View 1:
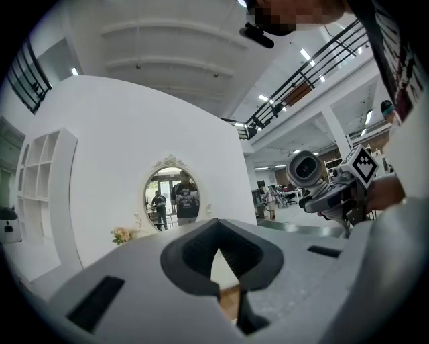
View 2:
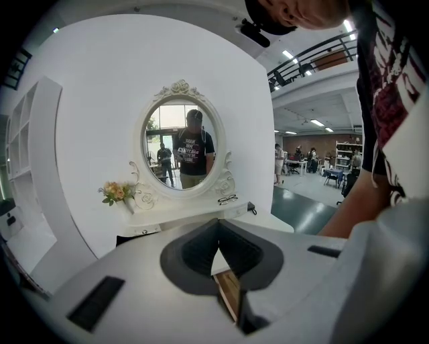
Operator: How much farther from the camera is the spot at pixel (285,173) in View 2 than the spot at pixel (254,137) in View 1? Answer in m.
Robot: 1.47 m.
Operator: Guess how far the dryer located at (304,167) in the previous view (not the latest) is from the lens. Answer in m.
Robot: Roughly 0.16 m.
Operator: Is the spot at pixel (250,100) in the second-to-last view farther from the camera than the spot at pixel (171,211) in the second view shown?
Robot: Yep.
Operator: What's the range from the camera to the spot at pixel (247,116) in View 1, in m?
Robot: Roughly 5.26 m.
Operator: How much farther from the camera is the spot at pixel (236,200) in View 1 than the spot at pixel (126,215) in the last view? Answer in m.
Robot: 0.51 m.
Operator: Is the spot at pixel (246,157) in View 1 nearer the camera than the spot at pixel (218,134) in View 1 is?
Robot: Nope.
